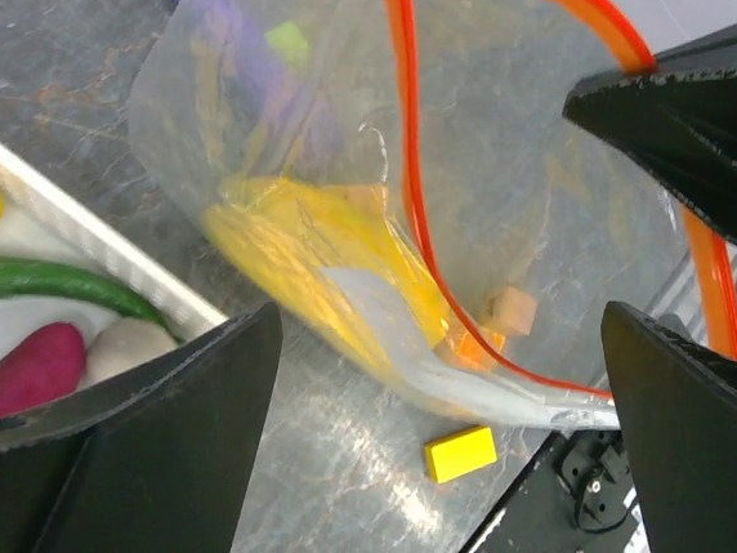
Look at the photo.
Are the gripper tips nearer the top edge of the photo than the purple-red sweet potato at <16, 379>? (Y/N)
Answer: Y.
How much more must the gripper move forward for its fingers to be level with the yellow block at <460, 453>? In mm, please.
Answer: Approximately 58 mm.
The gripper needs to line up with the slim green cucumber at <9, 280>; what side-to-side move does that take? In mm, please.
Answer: 223 mm left, roughly.
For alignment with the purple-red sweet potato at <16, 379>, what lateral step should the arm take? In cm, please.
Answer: Close to 20.6 cm left.
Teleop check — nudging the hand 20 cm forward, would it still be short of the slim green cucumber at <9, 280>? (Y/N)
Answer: N
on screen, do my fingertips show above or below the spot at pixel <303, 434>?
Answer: The fingertips appear above the spot at pixel <303, 434> in the camera image.
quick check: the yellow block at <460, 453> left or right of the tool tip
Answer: Looks like right.
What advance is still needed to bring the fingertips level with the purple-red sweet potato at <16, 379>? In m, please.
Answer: It's 0.040 m.
